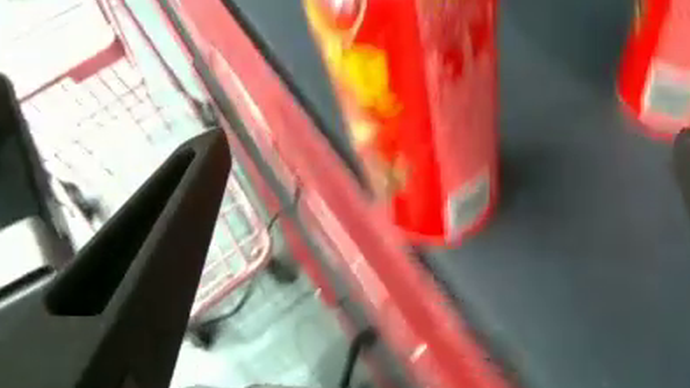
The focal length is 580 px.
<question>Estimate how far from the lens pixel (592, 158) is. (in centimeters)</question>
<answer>29.2 cm.</answer>
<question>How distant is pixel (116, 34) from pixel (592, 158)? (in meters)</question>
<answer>0.671 m.</answer>
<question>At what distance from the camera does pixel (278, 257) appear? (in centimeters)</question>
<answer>136.5 cm.</answer>
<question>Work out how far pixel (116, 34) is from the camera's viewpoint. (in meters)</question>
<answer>0.774 m.</answer>
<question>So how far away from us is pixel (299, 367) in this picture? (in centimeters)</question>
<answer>124.0 cm.</answer>
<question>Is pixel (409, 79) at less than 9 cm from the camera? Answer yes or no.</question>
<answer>No.</answer>
